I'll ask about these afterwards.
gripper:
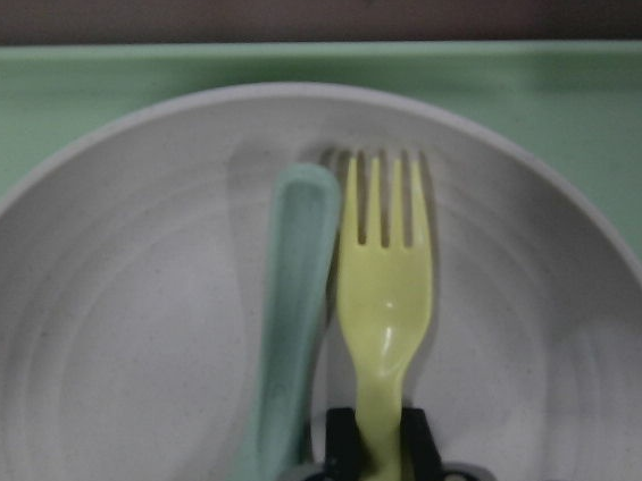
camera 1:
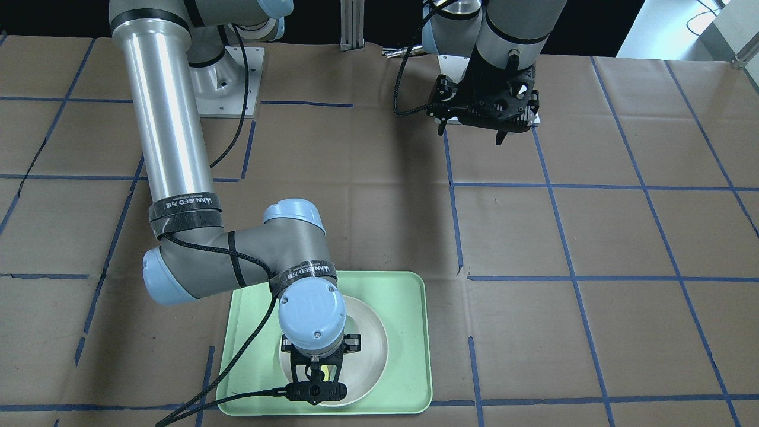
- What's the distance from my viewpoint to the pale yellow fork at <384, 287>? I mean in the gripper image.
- 14.6cm
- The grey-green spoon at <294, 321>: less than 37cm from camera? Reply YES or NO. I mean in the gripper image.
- YES
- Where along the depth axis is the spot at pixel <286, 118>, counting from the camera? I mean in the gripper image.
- 13.2cm
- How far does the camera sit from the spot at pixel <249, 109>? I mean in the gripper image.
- 12.8cm
